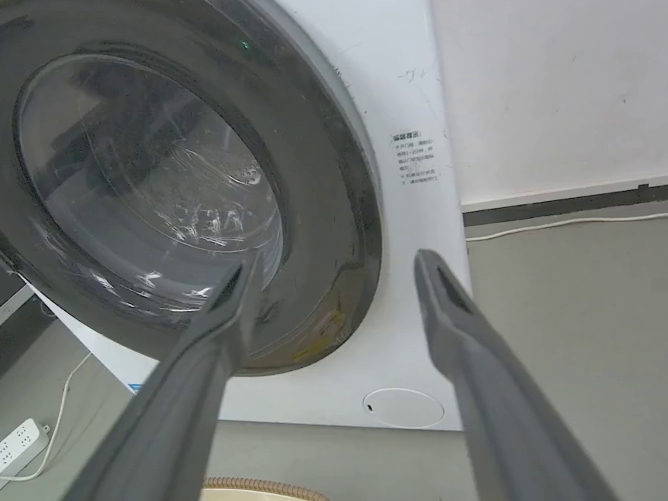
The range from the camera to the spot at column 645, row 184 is 79.7 cm.
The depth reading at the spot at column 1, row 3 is 25.6 cm.
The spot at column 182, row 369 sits 7.3 cm from the camera.
